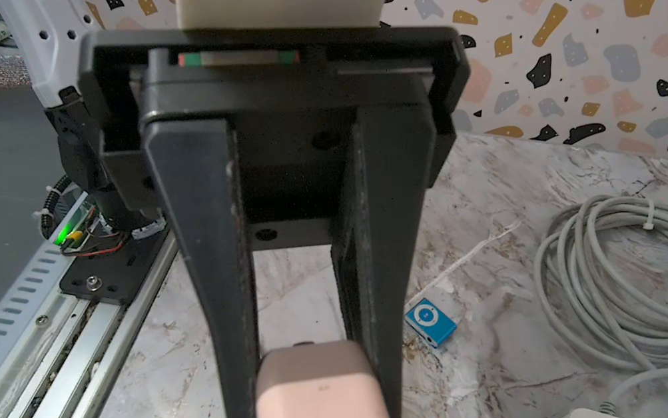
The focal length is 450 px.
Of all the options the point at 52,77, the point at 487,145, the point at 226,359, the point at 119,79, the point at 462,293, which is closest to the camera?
the point at 226,359

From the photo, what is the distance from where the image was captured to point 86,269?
16.85 inches

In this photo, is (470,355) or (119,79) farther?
(470,355)

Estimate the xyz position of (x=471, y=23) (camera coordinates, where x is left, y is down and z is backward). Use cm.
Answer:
(-18.1, -22.1, -62.4)

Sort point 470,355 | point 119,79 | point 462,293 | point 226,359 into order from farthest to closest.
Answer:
point 462,293 > point 470,355 > point 119,79 > point 226,359

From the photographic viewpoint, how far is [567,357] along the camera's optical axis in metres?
0.394

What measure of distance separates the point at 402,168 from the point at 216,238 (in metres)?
0.046

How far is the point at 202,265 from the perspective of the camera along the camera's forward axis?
0.312 ft

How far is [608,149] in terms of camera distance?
2.260 ft

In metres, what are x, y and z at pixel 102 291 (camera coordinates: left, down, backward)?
(0.215, 0.073, -0.414)

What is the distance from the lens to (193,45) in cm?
11.2

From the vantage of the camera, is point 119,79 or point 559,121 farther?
point 559,121

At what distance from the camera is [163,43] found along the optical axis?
4.36 inches

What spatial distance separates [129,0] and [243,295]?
712 millimetres

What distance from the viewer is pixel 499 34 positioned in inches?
24.61

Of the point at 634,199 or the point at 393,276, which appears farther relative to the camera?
the point at 634,199

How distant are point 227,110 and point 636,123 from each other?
2.385 feet

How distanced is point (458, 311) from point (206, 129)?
1.225 ft

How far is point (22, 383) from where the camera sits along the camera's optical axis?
35.8 cm

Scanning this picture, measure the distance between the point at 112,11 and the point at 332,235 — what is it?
0.698 m

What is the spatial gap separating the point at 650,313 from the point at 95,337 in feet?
1.682

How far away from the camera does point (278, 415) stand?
79 millimetres

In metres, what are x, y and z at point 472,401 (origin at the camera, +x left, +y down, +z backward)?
(-0.117, 0.153, -0.361)
